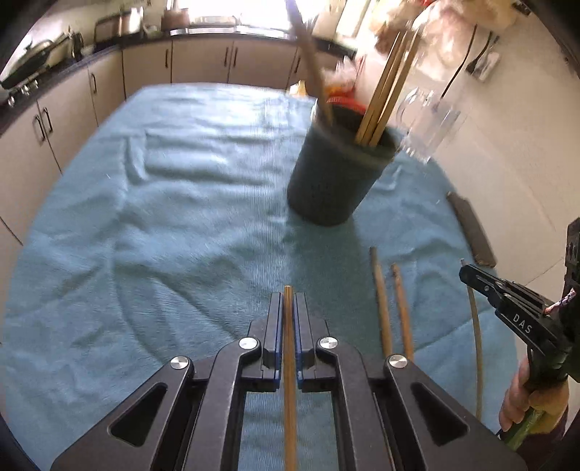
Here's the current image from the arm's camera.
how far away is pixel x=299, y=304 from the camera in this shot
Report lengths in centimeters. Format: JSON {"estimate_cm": 10.3}
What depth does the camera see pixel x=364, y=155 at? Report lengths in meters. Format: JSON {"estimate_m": 0.148}
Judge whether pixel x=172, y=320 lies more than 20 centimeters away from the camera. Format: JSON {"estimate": false}
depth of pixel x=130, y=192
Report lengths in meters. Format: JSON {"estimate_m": 0.184}
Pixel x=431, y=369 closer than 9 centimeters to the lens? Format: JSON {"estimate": false}
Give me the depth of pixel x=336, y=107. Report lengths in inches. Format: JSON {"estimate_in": 6.9}
